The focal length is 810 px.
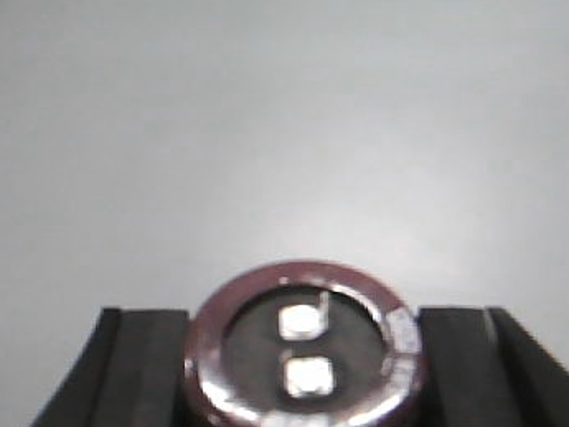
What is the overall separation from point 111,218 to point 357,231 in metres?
0.403

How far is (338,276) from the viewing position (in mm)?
146

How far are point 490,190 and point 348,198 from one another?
23.2cm

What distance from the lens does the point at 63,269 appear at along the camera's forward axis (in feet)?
4.300

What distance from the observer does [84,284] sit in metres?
1.296

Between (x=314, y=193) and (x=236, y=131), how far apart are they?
0.190 meters

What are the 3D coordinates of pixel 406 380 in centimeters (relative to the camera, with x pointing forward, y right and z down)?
(13.0, 1.9, 2.6)

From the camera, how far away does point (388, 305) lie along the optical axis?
5.81 inches

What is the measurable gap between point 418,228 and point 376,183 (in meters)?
0.106

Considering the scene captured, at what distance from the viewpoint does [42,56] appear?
155.9 cm

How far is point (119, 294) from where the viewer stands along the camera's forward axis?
1.282m

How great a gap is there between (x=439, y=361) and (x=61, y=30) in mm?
1580

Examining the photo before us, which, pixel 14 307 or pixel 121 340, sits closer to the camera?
pixel 121 340

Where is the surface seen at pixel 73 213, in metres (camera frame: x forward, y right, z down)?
(1.364, -0.348, -0.001)

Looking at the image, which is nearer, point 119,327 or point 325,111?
point 119,327

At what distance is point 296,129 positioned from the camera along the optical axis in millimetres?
1424

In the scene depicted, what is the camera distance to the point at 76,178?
4.600 feet

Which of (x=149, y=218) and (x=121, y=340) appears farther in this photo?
(x=149, y=218)

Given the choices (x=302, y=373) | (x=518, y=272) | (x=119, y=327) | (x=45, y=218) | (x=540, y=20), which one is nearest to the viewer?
(x=302, y=373)

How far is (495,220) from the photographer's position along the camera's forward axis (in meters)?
1.307

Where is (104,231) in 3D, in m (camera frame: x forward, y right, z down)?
(1.343, -0.292, 0.029)

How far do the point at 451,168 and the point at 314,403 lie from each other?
1.269 meters

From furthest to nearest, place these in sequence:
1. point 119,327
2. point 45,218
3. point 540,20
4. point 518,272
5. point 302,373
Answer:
point 540,20 > point 45,218 > point 518,272 > point 119,327 > point 302,373
